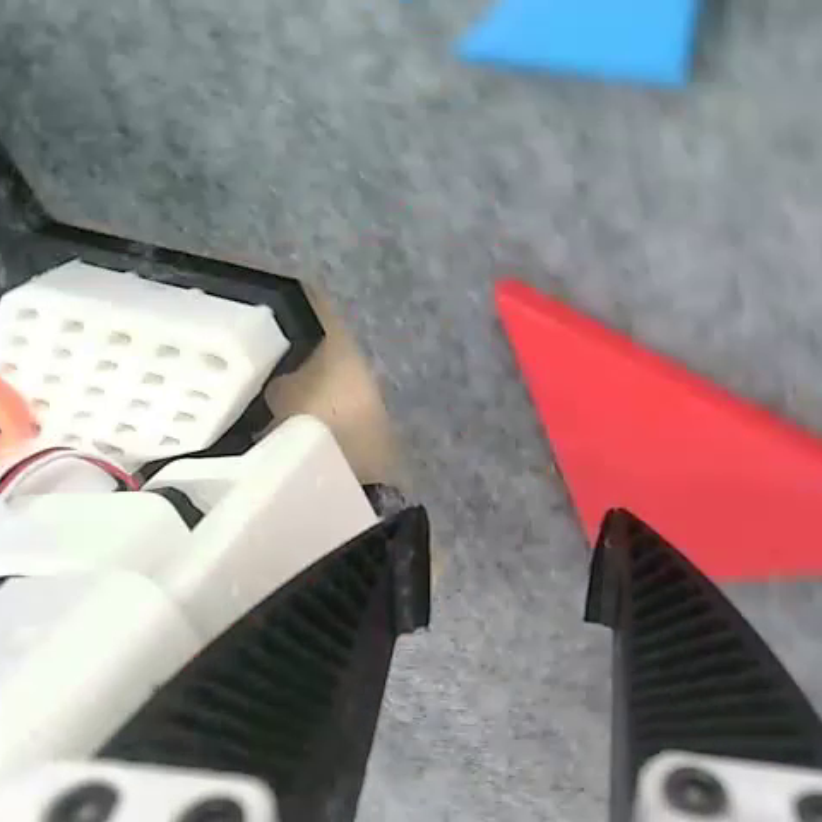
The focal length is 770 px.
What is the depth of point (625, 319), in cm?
14.0
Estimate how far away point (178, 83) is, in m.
0.141
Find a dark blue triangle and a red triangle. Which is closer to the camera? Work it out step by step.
Dark blue triangle: at (632, 41), depth ≈ 11.0 cm
Red triangle: at (744, 488), depth ≈ 14.8 cm
Depths: 11.0 < 14.8
Closer: dark blue triangle
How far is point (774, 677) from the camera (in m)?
0.092
